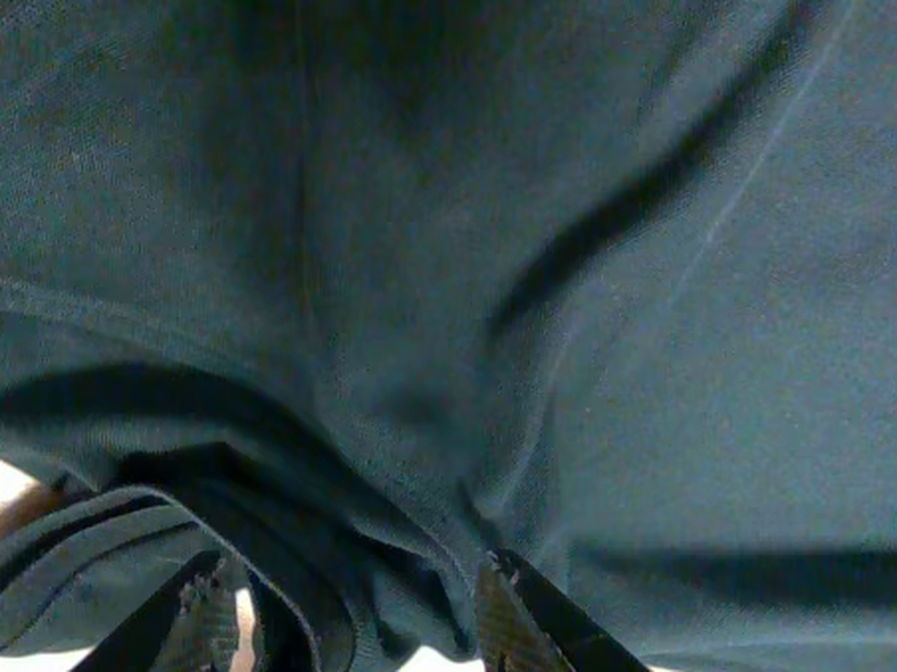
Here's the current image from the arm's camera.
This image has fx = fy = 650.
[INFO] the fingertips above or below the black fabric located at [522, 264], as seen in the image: below
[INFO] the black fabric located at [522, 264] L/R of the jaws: right
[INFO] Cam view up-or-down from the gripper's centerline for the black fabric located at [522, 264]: up
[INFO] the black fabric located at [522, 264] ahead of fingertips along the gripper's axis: 8.8 cm
